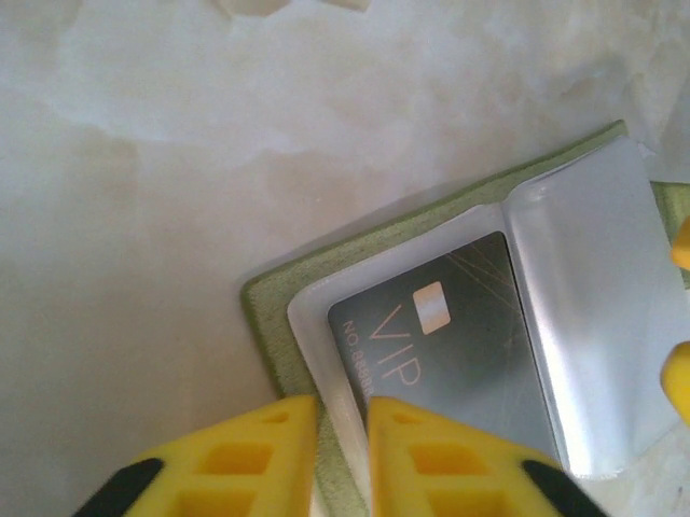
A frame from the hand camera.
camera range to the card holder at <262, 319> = 9cm
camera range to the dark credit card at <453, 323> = 11cm
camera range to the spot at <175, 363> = 8cm
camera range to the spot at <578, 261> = 12cm
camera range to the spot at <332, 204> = 10cm
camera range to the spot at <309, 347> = 9cm
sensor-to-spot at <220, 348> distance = 9cm
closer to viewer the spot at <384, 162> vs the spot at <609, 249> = the spot at <384, 162>
